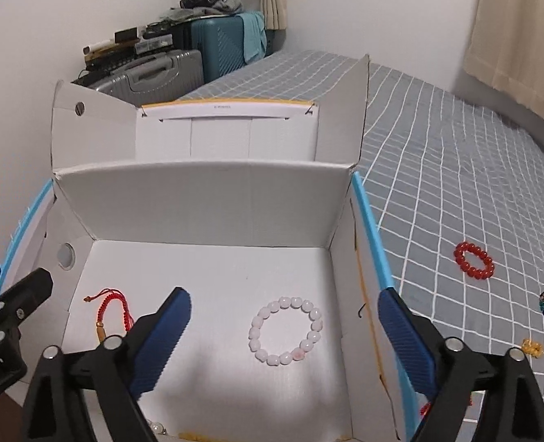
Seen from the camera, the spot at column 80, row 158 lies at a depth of 25.7 cm.
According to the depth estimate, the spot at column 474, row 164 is 50.9 cm from the camera.
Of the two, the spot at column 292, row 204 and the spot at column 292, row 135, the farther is the spot at column 292, row 135.
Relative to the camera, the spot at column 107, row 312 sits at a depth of 23.1 cm.
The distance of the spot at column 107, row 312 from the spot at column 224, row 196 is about 19.3 cm.
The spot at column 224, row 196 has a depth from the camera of 24.3 cm.
